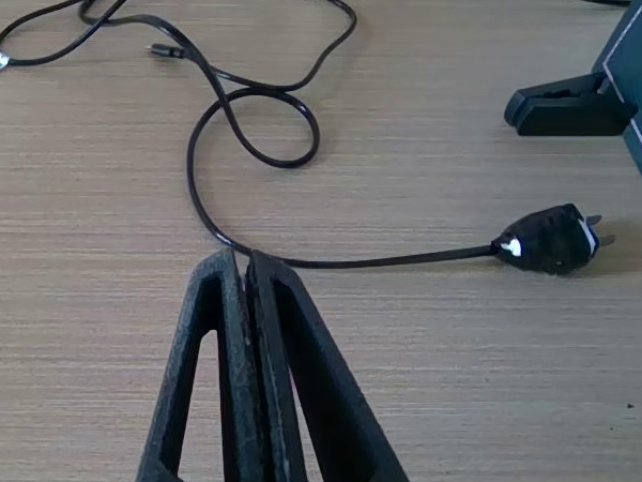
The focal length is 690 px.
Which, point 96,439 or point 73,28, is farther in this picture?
point 73,28

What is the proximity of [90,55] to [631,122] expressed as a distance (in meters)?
0.320

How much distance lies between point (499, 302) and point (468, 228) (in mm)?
46

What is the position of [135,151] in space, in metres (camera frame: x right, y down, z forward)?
(-0.103, -0.050, 0.378)

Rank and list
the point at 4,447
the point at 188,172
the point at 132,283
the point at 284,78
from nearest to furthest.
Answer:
the point at 4,447 < the point at 132,283 < the point at 188,172 < the point at 284,78

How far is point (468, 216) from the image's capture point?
1.274ft

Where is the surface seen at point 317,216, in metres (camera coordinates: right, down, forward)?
(-0.004, -0.012, 0.370)

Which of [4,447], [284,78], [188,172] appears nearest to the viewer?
[4,447]

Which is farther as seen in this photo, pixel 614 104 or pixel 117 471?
pixel 614 104

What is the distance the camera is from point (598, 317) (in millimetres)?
361

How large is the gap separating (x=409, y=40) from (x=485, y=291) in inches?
7.60

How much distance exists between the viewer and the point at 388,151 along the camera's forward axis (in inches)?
16.08

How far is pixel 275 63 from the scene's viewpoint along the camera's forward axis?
17.41 inches

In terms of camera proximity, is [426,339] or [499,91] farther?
[499,91]

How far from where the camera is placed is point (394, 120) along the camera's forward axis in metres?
0.424

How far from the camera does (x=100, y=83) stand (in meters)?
0.408

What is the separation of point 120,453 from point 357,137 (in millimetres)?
226

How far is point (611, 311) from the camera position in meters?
0.365

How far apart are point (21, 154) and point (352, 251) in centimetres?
18.7

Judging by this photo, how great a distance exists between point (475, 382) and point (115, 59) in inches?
11.09

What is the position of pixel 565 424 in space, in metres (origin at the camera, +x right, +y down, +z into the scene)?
(0.104, 0.081, 0.321)

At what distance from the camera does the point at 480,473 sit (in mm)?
298

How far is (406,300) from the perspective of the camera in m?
0.347
